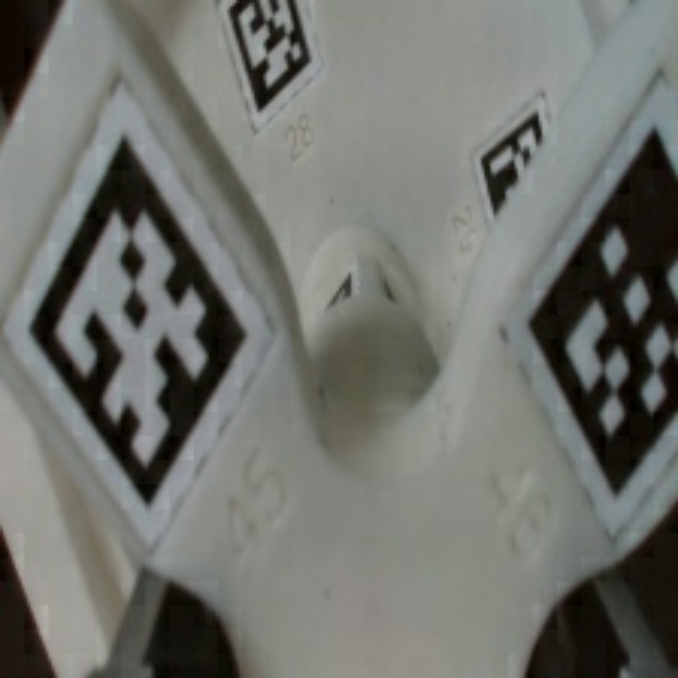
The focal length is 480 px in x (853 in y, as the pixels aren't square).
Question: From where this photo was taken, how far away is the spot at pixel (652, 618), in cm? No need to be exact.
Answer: 19 centimetres.

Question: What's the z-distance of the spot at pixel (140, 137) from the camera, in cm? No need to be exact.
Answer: 5 centimetres.

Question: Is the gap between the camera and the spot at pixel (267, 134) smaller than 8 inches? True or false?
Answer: True.

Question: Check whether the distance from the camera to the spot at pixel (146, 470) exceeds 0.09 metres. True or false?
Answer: False.

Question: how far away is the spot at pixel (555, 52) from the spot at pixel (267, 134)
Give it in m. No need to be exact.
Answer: 0.09 metres.

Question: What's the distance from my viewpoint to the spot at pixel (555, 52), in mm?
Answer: 155 millimetres.

